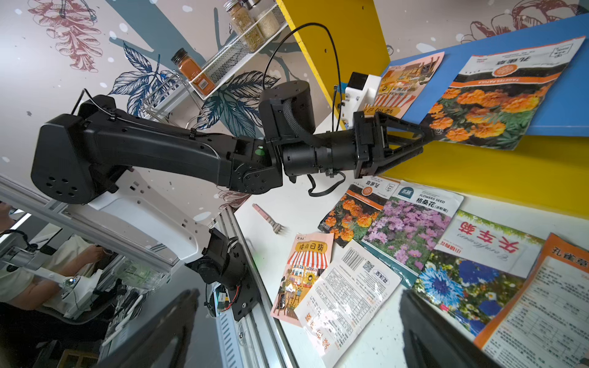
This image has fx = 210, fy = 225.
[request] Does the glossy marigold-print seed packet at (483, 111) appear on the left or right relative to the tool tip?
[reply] right
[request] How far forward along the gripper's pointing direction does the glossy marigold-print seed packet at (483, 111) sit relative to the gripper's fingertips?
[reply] 8 inches
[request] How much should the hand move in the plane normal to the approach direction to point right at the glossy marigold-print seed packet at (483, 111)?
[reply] right: 9 inches, up: 2 inches
